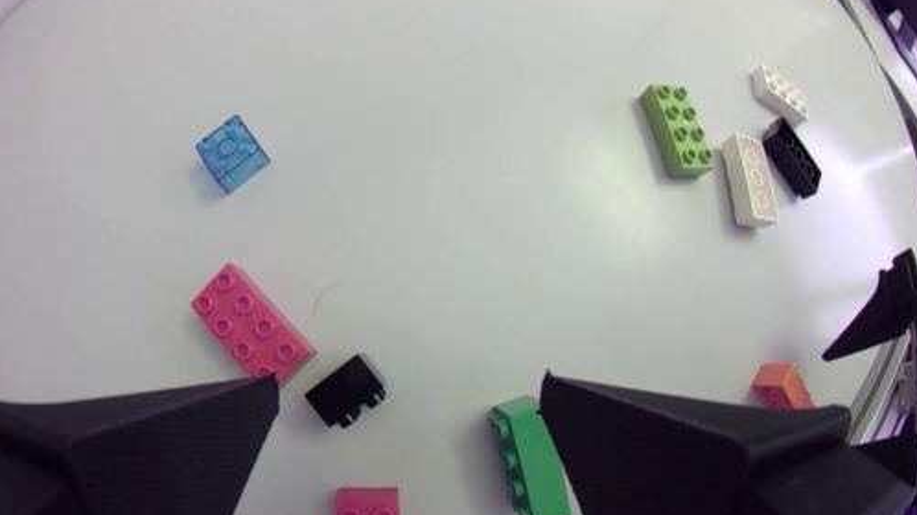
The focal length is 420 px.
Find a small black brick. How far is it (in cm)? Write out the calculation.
Location: (343, 390)
Edges: (331, 372), (360, 410)
Size in pixels = √((360 − 331)² + (410 − 372)²) = 48 px
Physical size ≈ 2.1 cm
Depth = focal length × physical size ÷ size in pixels = 420 × 2.1 ÷ 48 = 18.4 cm
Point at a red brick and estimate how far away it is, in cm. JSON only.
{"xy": [256, 319], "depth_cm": 19.3}
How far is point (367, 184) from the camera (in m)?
0.225
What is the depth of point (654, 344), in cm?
21.1
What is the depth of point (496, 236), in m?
0.221
